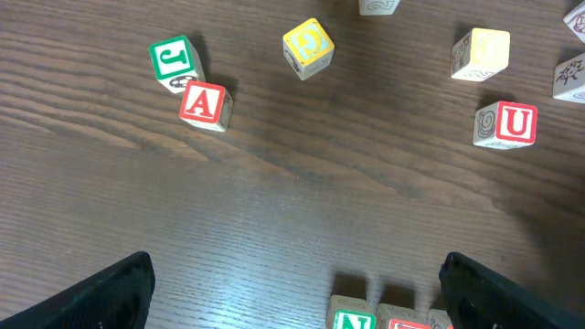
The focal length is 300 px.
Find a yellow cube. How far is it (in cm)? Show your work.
Pixel: (482, 49)
Opposite edges: (478, 80), (482, 29)
Span in pixels = √((482 - 478)² + (80 - 29)²) = 51 px
Actual span ≈ 3.9 cm
Depth = focal length × actual span / span in pixels = 300 × 3.9 / 51 = 22.9 cm
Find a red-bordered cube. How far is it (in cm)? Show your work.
Pixel: (207, 101)
Opposite edges: (202, 127), (211, 84)
Span in pixels = √((211 - 202)² + (127 - 84)²) = 44 px
Actual span ≈ 3.3 cm
Depth = focal length × actual span / span in pixels = 300 × 3.3 / 44 = 22.5 cm
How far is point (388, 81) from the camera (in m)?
0.26
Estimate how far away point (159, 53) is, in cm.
22.6
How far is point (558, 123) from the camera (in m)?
0.25
